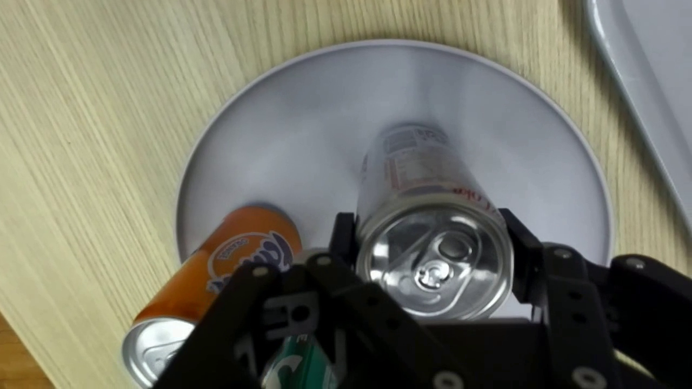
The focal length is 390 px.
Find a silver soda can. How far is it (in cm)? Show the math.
Location: (436, 255)
Edges: (357, 222), (504, 222)
Span in pixels = 504 - 357 = 147 px
Physical span ≈ 5.0 cm
Distance = focal length * physical span / span in pixels = 390 * 5.0 / 147 = 13.3 cm
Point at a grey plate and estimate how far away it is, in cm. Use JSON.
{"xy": [279, 150], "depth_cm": 23.4}
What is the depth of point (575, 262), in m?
0.12
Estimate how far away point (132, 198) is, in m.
0.26
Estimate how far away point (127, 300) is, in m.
0.30
